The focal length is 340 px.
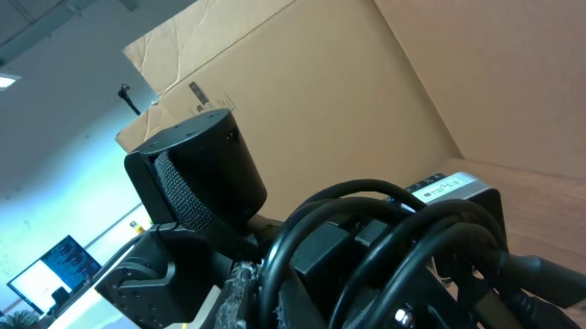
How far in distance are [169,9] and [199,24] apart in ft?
13.451

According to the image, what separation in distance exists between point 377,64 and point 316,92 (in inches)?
8.62

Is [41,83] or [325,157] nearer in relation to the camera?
[325,157]

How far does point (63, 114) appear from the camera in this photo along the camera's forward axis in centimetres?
431.6

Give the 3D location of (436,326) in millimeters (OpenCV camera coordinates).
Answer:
(55, 63, 135)

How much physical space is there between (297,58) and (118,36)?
4321mm

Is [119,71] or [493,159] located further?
[119,71]

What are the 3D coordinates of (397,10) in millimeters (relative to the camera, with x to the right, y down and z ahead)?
(255, -376, 827)

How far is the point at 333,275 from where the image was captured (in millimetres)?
143

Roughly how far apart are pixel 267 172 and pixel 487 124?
591mm

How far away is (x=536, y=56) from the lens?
606 mm

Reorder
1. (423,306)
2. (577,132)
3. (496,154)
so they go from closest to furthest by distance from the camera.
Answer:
(423,306), (577,132), (496,154)

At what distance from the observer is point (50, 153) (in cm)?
431.4

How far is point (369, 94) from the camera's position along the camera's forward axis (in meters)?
1.078

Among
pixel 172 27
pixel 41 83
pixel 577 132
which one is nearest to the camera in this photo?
pixel 577 132

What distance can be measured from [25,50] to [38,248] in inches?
103.77

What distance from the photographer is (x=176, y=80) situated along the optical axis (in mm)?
994

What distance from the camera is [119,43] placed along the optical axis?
4382 millimetres

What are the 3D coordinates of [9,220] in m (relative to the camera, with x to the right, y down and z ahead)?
(-3.760, 0.743, 4.271)

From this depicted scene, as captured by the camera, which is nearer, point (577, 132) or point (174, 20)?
point (577, 132)

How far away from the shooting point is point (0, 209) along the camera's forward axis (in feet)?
13.943

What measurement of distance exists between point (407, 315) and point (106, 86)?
16.694 feet

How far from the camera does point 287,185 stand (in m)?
1.039
